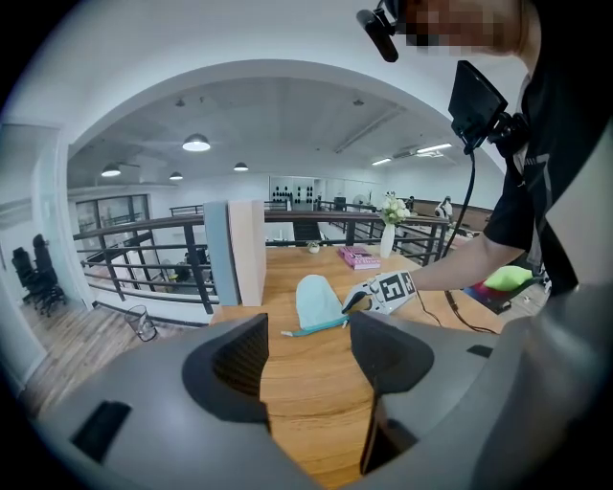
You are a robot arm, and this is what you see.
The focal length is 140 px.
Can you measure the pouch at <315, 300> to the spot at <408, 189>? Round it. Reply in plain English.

Roughly 20 ft in a straight line.

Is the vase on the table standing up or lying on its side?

Standing upright

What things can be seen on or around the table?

A light blue pouch-like item, a pink item, a white vase of flowers, upright blue and pink panels, a gloved hand, a cable and a dark railing.

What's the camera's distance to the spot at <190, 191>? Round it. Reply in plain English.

Depth: 16 ft.

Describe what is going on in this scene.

A person in dark clothing is reaching over a wooden table with a gloved hand, which has a black-and-white marker pattern on it, towards a light blue item. The table stands by a railing in a bright, open indoor space with white walls and hanging lamps. The dark jaws of a gripper are in the foreground.

